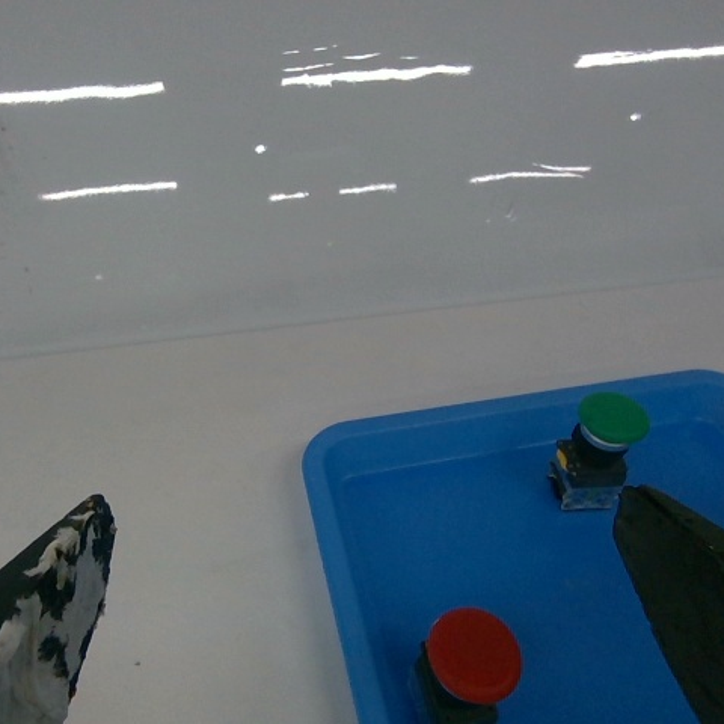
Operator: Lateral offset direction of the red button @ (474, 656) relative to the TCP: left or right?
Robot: right
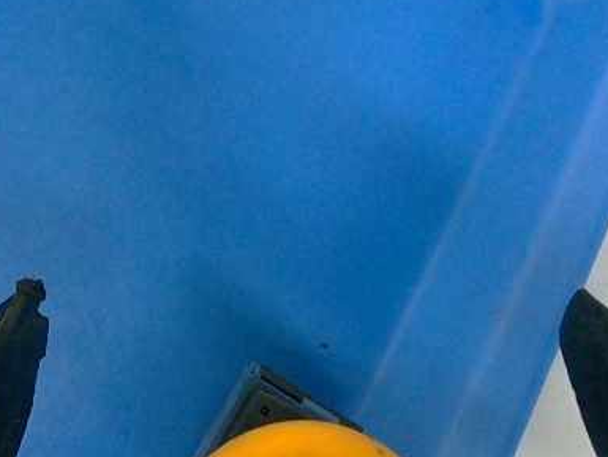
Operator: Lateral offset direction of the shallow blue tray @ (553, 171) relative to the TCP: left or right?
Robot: right
